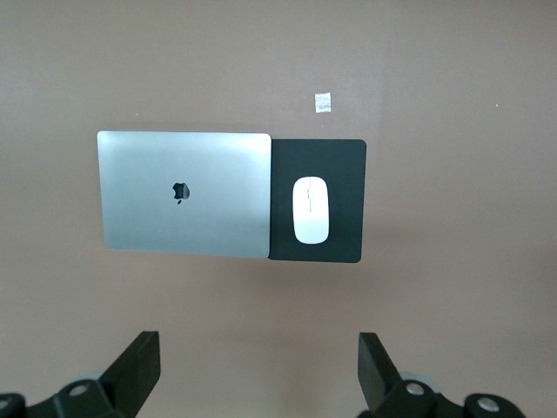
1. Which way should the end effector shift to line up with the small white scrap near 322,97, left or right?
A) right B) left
A
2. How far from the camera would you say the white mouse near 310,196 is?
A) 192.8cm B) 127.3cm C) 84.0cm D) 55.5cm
D
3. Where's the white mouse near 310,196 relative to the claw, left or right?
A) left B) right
B
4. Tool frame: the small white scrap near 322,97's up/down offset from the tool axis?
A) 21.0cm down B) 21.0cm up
B
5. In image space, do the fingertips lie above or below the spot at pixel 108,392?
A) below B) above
B
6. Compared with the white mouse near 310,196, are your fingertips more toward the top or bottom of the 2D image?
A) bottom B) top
A
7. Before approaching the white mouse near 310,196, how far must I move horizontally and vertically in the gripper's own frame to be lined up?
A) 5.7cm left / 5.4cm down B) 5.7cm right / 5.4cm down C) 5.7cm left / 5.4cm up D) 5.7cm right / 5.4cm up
D
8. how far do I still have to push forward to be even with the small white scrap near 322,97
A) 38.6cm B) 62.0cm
A
